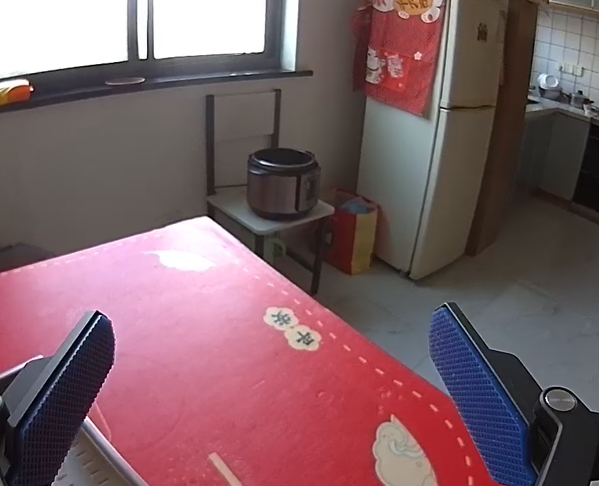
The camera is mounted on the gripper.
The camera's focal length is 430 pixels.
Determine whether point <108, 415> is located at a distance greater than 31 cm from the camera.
Yes.
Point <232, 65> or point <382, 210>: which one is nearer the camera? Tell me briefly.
Point <232, 65> is closer.
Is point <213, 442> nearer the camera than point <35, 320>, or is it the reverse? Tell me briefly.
The nearer one is point <213, 442>.
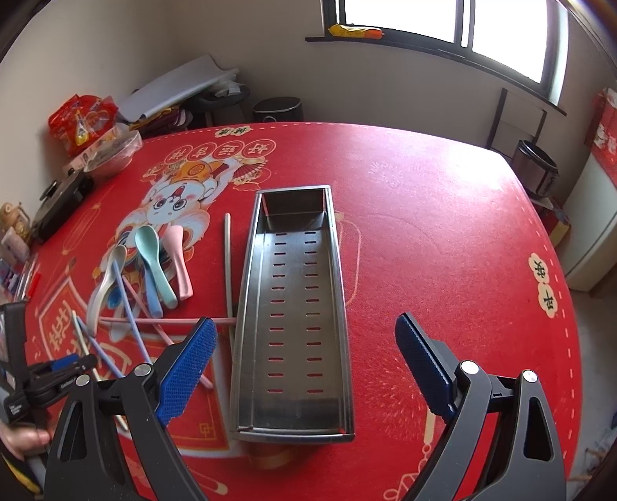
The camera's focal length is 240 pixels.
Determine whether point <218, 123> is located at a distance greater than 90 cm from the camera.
Yes.
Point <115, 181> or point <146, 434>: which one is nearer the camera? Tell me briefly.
Point <146, 434> is closer.
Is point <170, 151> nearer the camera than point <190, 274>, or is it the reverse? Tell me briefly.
The nearer one is point <190, 274>.
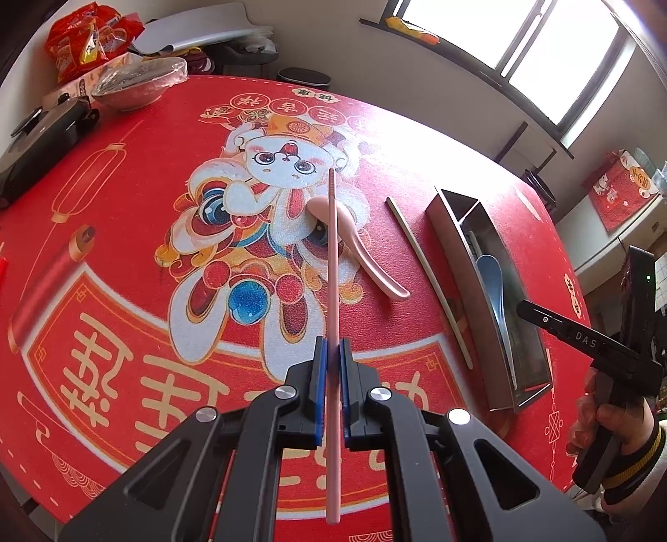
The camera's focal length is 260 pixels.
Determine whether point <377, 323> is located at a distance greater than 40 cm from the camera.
No.
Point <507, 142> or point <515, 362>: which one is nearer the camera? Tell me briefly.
Point <515, 362> is closer.
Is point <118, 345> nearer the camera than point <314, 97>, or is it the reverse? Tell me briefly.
The nearer one is point <118, 345>.
